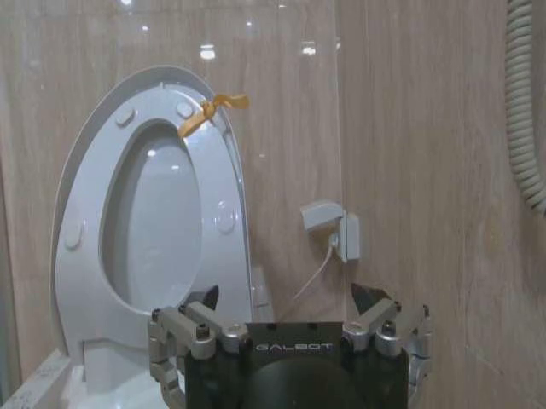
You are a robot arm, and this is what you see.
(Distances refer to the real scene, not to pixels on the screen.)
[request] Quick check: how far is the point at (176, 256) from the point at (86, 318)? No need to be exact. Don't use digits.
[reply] Nineteen centimetres.
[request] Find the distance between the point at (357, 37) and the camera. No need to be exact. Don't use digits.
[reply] Seventy-four centimetres.
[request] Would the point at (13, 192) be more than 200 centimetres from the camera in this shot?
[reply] No.
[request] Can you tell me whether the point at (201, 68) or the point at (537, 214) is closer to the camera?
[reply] The point at (537, 214).
